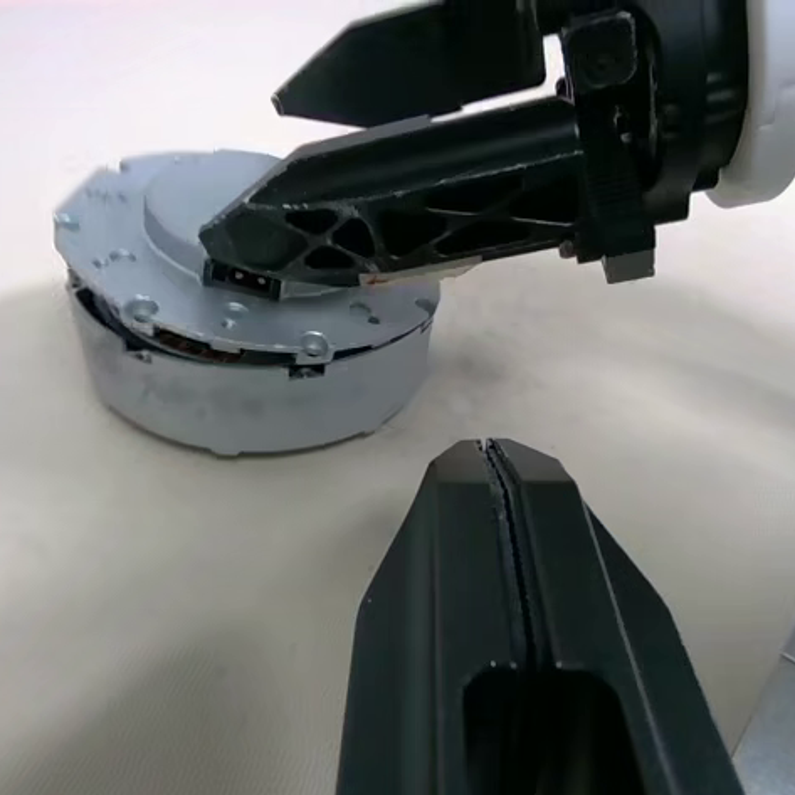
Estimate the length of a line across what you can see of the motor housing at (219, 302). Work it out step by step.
True span ~ 8.3 cm
Endpoints: (70, 310), (440, 292)
Span in the image = sqrt((440 - 70)**2 + (310 - 292)**2) = 370 px
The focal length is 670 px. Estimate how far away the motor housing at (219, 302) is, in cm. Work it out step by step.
Distance = focal length * true span / span in the image = 670 * 8.3 / 370 = 15.0 cm
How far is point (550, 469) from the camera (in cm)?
7.9
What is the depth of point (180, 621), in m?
0.121
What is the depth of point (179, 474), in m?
0.147
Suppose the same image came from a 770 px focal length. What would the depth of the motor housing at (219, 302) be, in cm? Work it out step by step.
Distance = focal length * true span / span in the image = 770 * 8.3 / 370 = 17.3 cm
